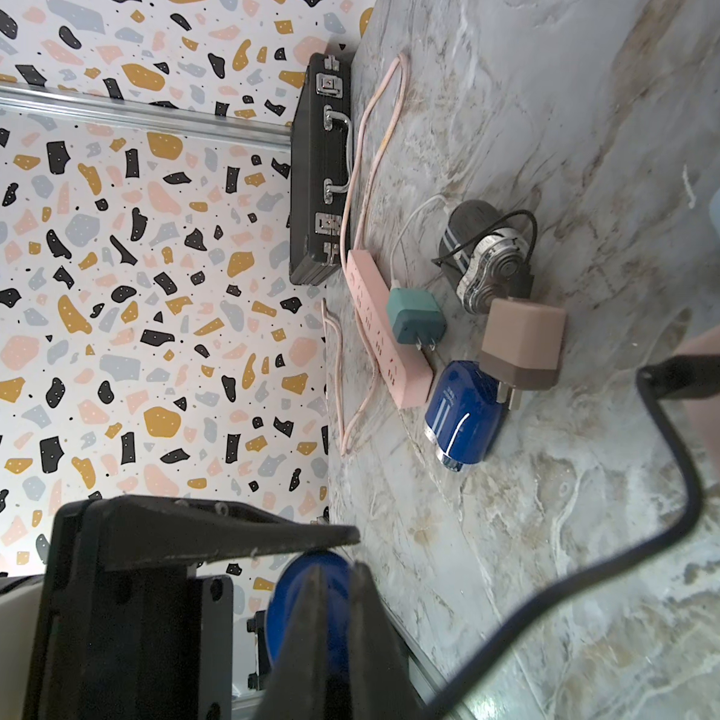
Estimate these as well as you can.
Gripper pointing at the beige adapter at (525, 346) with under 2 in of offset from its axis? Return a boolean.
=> false
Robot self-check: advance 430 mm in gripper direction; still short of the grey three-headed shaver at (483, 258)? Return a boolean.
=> false
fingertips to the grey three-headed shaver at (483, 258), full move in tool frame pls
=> Move 0.088 m to the right, 0.025 m up and 0.187 m forward.
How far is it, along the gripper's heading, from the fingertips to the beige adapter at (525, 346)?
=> That'd be 0.141 m.
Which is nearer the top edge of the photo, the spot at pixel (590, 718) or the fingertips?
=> The fingertips are closer to the top edge than the spot at pixel (590, 718).
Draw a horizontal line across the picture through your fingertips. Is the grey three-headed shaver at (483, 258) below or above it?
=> The grey three-headed shaver at (483, 258) appears above the fingertips in the picture.
